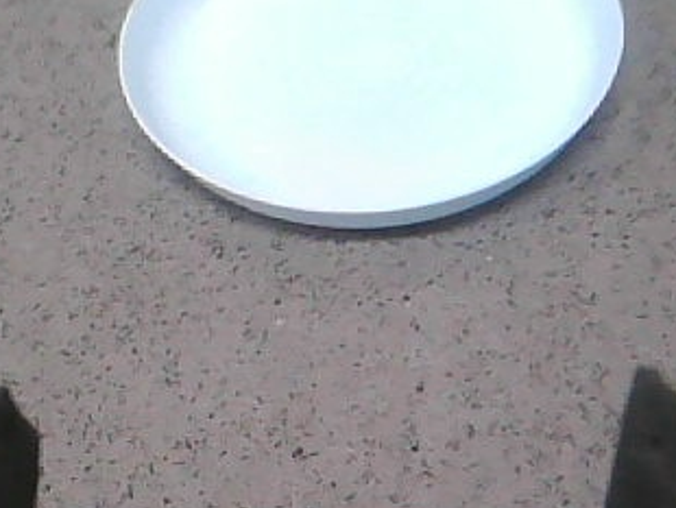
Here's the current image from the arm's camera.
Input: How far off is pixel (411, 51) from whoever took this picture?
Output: Estimated at 16.1 inches.
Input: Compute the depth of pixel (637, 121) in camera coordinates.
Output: 14.8 inches or so.
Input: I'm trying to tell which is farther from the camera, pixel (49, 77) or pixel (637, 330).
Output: It's pixel (49, 77).
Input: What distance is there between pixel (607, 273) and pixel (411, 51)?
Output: 4.9 inches or so.
